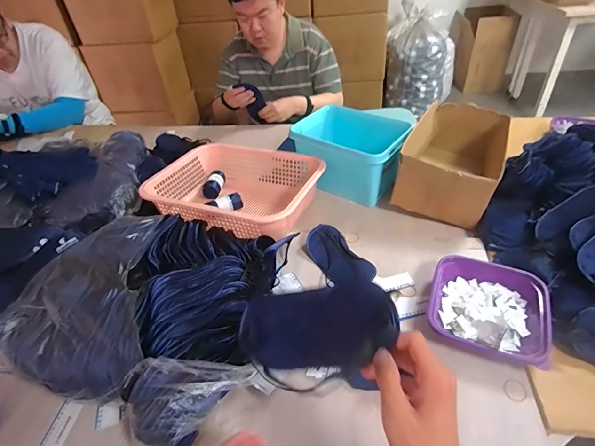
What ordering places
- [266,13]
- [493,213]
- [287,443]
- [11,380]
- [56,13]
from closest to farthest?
[287,443], [11,380], [493,213], [266,13], [56,13]

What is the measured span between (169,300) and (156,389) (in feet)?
0.466

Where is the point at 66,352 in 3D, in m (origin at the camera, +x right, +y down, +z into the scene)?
(-0.355, 0.199, 0.548)

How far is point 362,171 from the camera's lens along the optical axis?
2.782ft

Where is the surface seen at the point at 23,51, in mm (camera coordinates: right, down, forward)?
(-1090, -683, 1451)

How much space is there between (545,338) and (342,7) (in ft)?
7.856

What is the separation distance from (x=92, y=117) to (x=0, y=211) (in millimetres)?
1058

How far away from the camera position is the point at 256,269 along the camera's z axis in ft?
2.172

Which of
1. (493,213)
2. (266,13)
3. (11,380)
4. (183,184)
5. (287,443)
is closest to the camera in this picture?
(287,443)

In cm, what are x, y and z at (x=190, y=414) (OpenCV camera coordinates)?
(-14.9, 26.8, 49.5)

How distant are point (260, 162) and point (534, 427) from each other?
837mm

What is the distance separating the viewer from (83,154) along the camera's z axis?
3.185ft

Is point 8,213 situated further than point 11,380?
Yes

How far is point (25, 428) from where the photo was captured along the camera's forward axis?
1.794ft

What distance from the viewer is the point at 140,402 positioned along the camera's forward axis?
1.601 feet

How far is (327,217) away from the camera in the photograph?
90.1 centimetres

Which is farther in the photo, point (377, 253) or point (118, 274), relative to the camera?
point (377, 253)

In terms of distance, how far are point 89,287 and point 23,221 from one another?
372 mm

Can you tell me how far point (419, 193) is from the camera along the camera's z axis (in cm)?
79.7

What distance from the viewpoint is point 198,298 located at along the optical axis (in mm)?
592

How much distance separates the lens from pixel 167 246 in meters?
0.686

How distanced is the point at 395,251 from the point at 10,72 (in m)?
1.727
